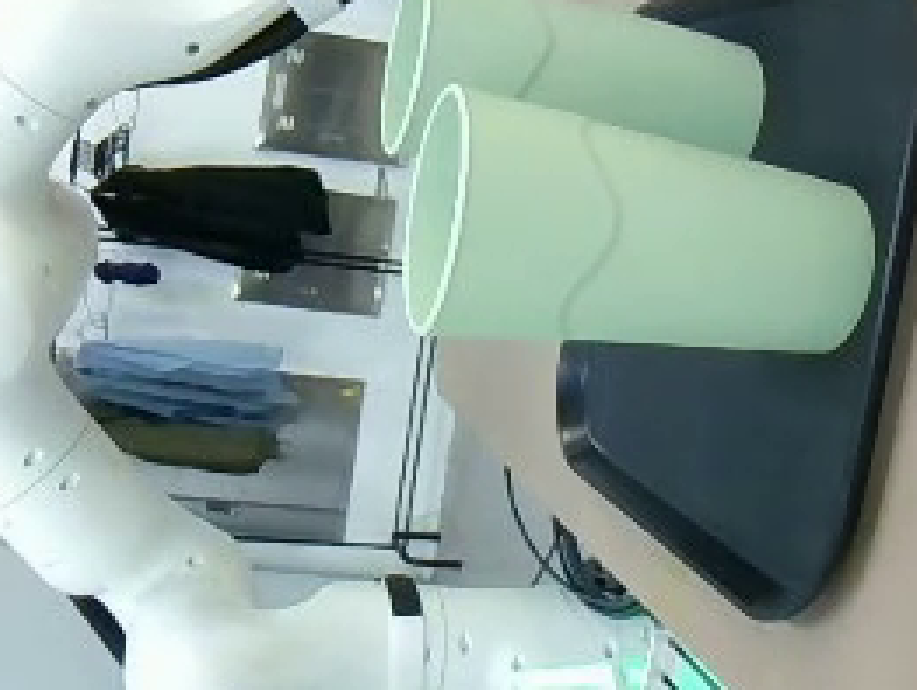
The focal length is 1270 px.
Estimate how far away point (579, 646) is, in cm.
97.8
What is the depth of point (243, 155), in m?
4.086
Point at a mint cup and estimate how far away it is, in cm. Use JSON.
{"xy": [481, 33], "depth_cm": 48.9}
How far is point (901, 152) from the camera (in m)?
0.425
